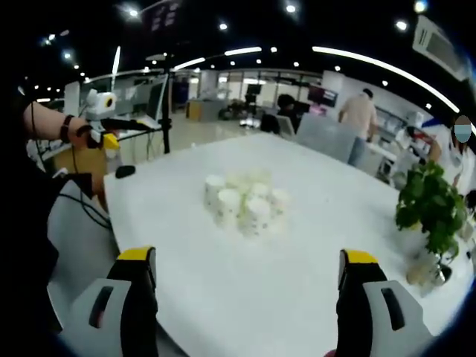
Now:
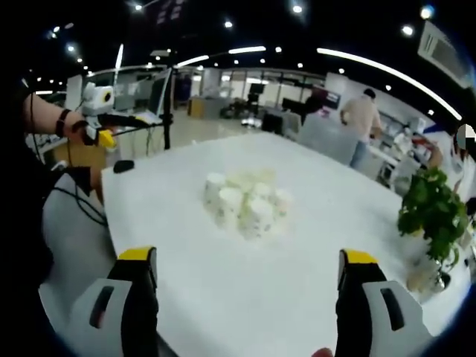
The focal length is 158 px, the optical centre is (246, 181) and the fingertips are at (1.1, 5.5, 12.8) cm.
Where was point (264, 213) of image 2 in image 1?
[261, 211]
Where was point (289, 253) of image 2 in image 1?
[287, 251]
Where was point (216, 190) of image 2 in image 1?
[215, 192]
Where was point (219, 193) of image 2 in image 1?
[217, 194]
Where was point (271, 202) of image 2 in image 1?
[268, 201]
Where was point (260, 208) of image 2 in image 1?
[258, 207]
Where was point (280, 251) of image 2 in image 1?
[278, 248]
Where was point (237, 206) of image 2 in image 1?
[236, 206]
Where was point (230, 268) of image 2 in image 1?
[229, 265]
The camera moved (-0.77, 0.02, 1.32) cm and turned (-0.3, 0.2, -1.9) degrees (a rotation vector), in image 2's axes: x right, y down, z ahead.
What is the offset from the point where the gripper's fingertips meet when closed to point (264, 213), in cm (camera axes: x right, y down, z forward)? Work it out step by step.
Same point in image 1: (261, 211)
Lens distortion: small
Corrected for the turn = (261, 211) rotated by (0.3, -0.2, 1.9) degrees = (259, 211)
Shift in x = 259 - 264 = -5 px, too small to triangulate
Estimated depth ≈ 30.6 cm
Right of the camera = (x - centre x) · depth / focal length = (264 - 246) · 30.6 / 158 = 3.5 cm
Down from the camera = (y - centre y) · depth / focal length = (213 - 181) · 30.6 / 158 = 6.2 cm
Offset = (right, down, depth) - fingertips = (3.5, 6.2, 30.6) - (1.1, 5.5, 12.8) = (2.4, 0.7, 17.8) cm
If I closed now, would that point be between the fingertips? no
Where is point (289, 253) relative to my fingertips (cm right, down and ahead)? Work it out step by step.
Same point in image 1: (287, 251)
Lens distortion: small
Corrected for the turn = (287, 251) rotated by (0.3, -0.2, 1.9) degrees = (284, 251)
Shift in x = 284 - 289 = -5 px, too small to triangulate
Estimated depth ≈ 31.8 cm
Right of the camera ≈ 9.7 cm
Down from the camera ≈ 16.3 cm
Offset = (right, down, depth) - fingertips = (9.7, 16.3, 31.8) - (1.1, 5.5, 12.8) = (8.6, 10.8, 19.0) cm
If I closed now, would that point be between the fingertips? no
